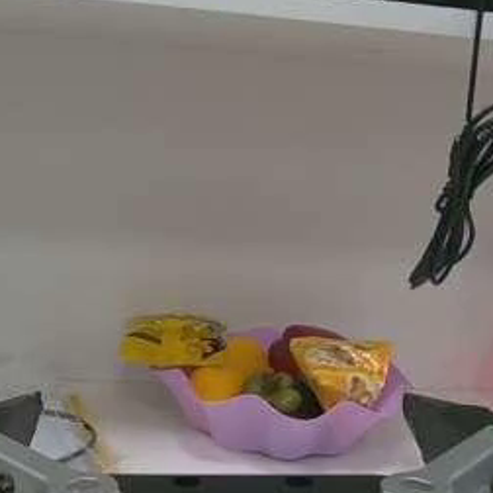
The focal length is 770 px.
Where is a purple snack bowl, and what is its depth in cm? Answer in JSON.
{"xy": [241, 423], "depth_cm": 57.5}
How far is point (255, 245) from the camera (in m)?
0.741
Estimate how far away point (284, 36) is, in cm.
56.3
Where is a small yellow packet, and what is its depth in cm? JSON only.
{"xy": [341, 368], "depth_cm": 59.4}
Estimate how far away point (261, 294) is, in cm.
75.0
